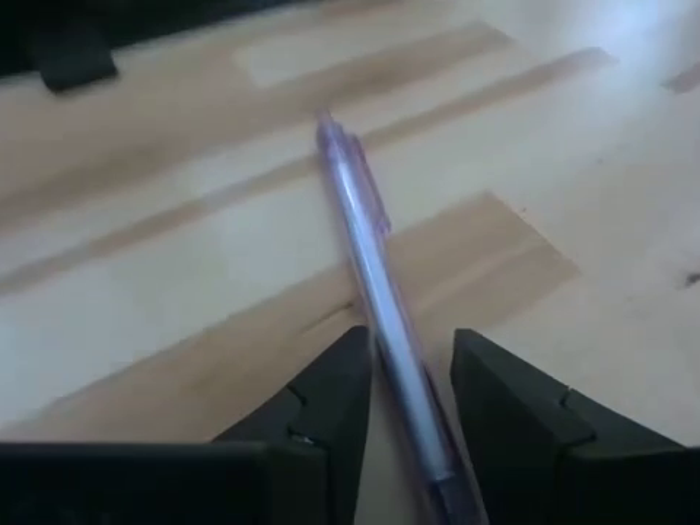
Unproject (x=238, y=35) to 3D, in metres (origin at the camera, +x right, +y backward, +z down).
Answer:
(-0.036, -0.156, -0.074)

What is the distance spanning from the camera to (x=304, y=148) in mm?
117

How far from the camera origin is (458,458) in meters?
0.082

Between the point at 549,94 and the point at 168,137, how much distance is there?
10.8 centimetres

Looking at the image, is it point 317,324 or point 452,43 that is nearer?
point 317,324

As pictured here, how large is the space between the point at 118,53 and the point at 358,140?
0.089m

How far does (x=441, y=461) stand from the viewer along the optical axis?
81 mm

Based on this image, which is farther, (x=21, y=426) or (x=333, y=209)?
(x=333, y=209)

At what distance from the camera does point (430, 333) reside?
0.092 m

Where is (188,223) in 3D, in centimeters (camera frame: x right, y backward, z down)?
(-3.6, -10.8, -0.9)

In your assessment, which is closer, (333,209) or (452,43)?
(333,209)

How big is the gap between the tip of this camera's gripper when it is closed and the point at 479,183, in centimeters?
4.2

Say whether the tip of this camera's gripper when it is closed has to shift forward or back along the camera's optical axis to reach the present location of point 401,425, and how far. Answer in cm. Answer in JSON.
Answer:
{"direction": "back", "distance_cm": 2.2}

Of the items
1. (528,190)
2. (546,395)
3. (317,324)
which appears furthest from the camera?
(528,190)

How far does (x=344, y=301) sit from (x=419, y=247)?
2.1 cm

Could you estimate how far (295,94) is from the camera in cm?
13.7

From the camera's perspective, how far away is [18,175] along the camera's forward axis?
0.398ft

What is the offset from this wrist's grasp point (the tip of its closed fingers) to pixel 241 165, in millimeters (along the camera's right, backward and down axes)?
(-41, -9, -43)

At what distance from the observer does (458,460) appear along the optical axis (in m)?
0.082

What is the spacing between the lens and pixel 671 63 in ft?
0.468

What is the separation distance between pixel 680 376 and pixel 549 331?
2.4 centimetres

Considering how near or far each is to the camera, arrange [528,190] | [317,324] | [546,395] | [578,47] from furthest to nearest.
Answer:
[578,47], [528,190], [317,324], [546,395]

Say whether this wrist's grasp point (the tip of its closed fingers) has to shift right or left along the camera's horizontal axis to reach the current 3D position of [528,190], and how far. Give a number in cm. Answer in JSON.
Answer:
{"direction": "right", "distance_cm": 2.9}

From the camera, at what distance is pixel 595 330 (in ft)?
0.295

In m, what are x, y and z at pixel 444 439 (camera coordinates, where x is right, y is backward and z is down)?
(0.017, -0.083, 0.031)

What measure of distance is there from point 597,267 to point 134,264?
3.95 inches
